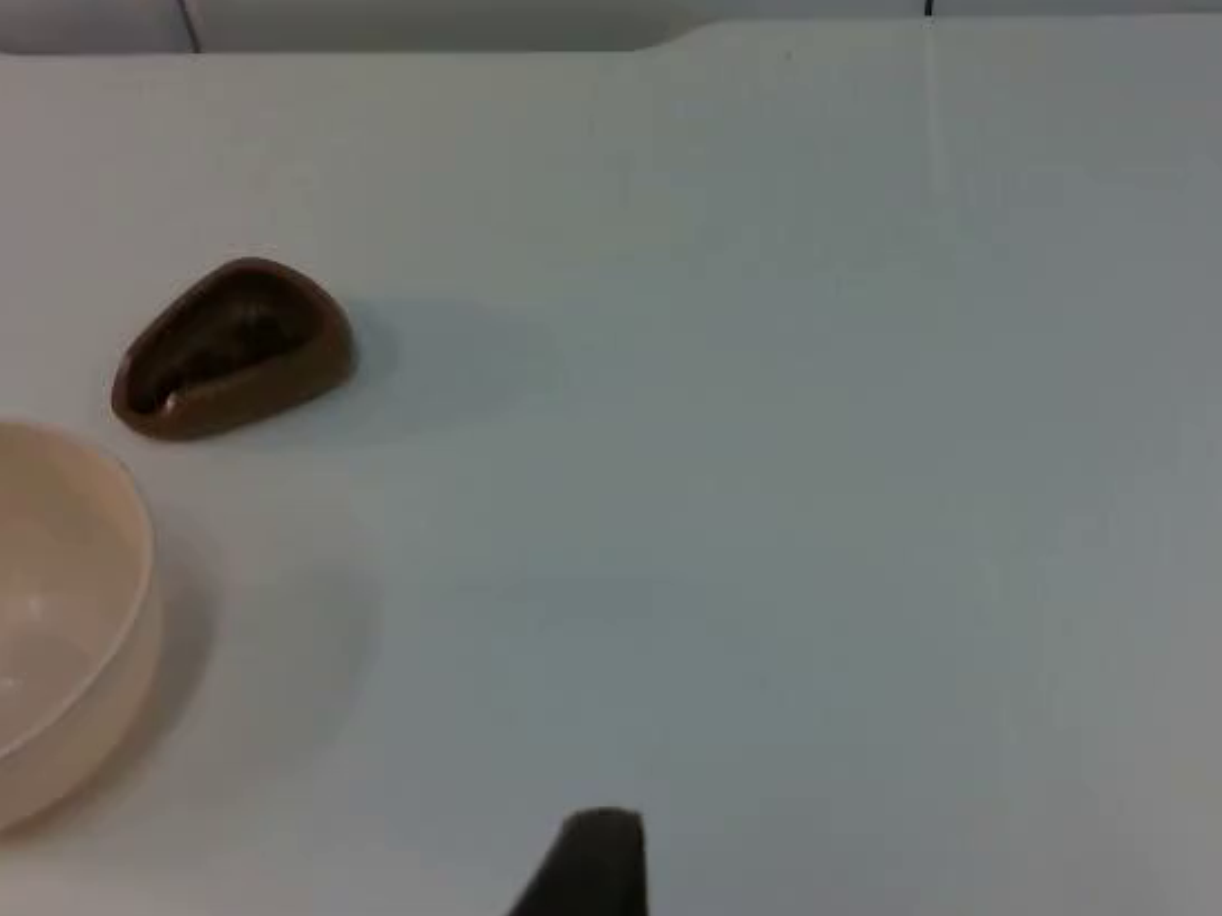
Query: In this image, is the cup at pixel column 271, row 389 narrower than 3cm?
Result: Nope.
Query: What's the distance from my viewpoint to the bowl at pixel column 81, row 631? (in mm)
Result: It's 476mm away.
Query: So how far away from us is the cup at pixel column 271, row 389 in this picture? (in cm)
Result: The camera is 53.1cm from the cup at pixel column 271, row 389.
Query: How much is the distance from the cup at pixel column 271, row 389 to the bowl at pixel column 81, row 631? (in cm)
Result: About 11.6cm.
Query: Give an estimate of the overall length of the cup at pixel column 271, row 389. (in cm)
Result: It's 9.1cm long.
